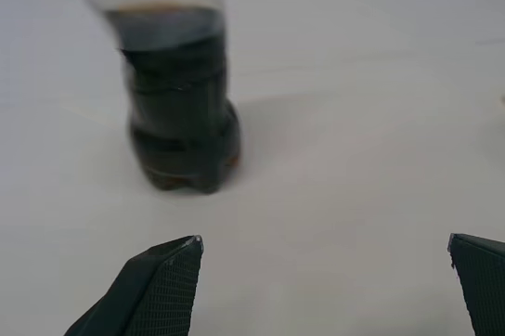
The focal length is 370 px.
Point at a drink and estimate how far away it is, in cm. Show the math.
Pixel: (184, 126)
Opposite edges: (132, 105), (226, 91)
Span in pixels = √((226 - 132)² + (105 - 91)²) = 95 px
Physical span ≈ 4.3 cm
Depth = focal length · physical span / span in pixels = 370 · 4.3 / 95 = 16.7 cm
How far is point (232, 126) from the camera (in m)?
0.193
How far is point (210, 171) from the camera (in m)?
0.189
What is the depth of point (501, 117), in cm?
27.0
